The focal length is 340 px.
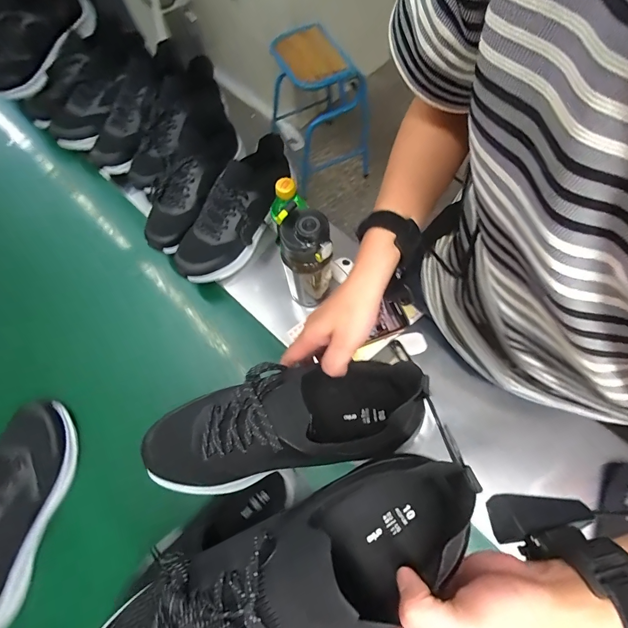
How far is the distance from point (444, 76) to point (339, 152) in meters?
1.697

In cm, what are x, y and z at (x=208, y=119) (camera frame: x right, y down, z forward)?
(-21.0, -38.6, 67.3)

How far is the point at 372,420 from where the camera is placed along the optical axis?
1.183 feet

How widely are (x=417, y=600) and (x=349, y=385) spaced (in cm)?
20.2

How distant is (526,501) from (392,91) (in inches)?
68.88

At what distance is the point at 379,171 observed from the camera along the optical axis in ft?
5.176

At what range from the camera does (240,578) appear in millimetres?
207

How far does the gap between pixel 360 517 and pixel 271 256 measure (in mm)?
509

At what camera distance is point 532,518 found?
262 millimetres

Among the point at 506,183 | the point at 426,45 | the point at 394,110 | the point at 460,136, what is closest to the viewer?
the point at 506,183

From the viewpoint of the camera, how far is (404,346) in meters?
0.582

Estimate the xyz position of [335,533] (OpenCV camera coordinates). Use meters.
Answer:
(0.017, 0.180, 0.279)

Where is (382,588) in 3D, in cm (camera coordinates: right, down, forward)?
(5.0, 20.1, 25.1)

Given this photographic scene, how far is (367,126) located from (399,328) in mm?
1327

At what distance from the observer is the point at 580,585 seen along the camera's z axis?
21.0cm

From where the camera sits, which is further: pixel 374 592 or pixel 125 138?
pixel 125 138

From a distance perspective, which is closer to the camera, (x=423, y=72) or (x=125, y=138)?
(x=423, y=72)

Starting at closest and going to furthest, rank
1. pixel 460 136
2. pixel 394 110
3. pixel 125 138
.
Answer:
pixel 460 136, pixel 125 138, pixel 394 110

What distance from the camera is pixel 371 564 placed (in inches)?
10.33

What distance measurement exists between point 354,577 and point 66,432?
0.534 meters

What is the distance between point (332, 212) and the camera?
61.12 inches

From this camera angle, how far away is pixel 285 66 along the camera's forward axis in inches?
51.94

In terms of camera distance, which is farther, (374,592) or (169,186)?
(169,186)
